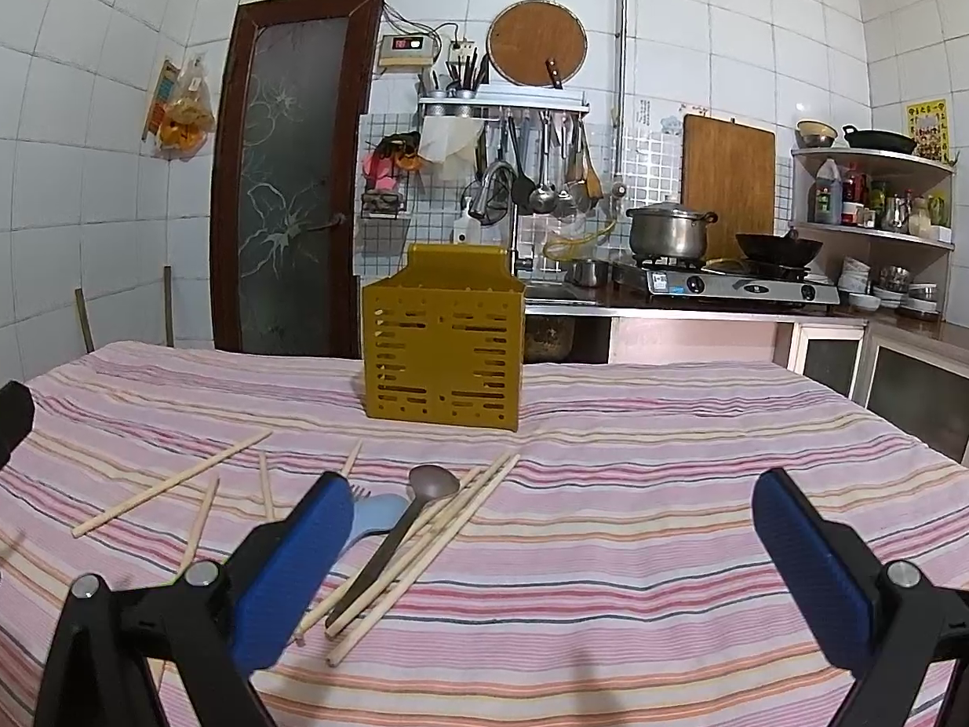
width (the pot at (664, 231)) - 165 mm
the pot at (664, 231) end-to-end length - 232 mm
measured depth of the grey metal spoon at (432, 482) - 313 mm
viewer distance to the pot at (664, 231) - 1390 mm
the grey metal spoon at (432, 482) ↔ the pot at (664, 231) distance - 1222 mm
